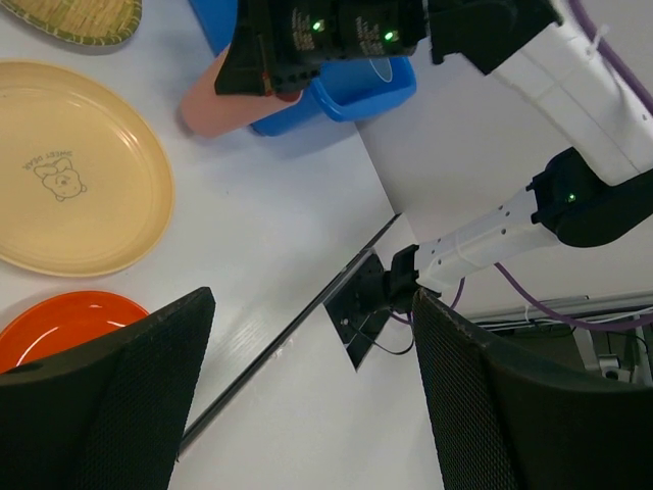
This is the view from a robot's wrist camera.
Tell me the sideways offset of the pink cup relative to the end effector. Tell me briefly.
About 12.3 cm to the left.
Tell me how far into the scene the cream plate seen at (x=87, y=188) sits, measured from the camera. Tell me briefly.
Roughly 38.1 cm.
teleop check: sideways distance from claw to the woven bamboo plate seen at (x=89, y=22)? Answer in a sentence.
I'd say 24.3 cm to the left.
Compute the distance along the gripper's forward axis from the finger tips to the pink cup. Answer in a sentence.
It's 31.0 cm.
How far should you strafe to line up with the cream plate seen at (x=87, y=188)? Tell me briefly.
About 22.5 cm to the left.
